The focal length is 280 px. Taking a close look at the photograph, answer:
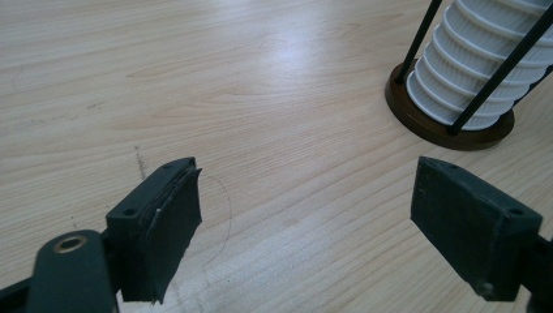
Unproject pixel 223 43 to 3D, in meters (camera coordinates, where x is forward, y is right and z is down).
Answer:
(0.278, -0.051, -0.111)

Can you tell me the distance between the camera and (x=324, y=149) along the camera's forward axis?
21.0 cm

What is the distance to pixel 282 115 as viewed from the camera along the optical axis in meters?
0.226

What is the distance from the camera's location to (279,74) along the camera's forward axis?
0.841 ft

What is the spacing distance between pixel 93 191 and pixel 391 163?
0.202 meters

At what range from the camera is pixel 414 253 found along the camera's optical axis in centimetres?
16.9

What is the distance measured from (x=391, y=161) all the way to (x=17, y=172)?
25.1 cm

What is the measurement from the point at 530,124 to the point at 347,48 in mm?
178

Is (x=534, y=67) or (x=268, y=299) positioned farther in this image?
(x=534, y=67)

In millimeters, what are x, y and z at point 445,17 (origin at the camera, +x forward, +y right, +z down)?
(196, 119, -97)

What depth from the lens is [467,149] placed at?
21.9 centimetres

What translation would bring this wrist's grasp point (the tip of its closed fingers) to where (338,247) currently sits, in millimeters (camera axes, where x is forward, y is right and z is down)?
(55, 27, 48)

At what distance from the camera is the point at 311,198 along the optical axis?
184mm

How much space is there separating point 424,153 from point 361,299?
0.407ft

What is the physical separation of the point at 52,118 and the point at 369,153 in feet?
0.770

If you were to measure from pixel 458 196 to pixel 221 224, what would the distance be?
0.128 m

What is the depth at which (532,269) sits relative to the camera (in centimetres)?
6.1

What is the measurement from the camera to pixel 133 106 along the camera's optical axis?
8.58 inches

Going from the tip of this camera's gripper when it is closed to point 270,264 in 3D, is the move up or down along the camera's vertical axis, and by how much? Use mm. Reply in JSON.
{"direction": "down", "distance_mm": 54}

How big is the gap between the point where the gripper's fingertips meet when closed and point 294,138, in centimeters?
10.2

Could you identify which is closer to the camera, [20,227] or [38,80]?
[20,227]

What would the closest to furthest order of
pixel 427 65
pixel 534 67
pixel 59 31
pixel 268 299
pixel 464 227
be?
pixel 464 227 < pixel 268 299 < pixel 534 67 < pixel 427 65 < pixel 59 31

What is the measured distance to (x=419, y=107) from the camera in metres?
0.228

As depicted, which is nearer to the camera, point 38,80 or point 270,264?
point 270,264

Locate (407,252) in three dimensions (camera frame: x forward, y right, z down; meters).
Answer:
(0.169, 0.079, 0.058)

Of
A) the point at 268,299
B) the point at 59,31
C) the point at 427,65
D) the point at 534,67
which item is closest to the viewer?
the point at 268,299

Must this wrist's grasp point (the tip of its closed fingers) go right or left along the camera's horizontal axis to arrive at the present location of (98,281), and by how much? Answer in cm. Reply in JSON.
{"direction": "left", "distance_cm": 4.3}
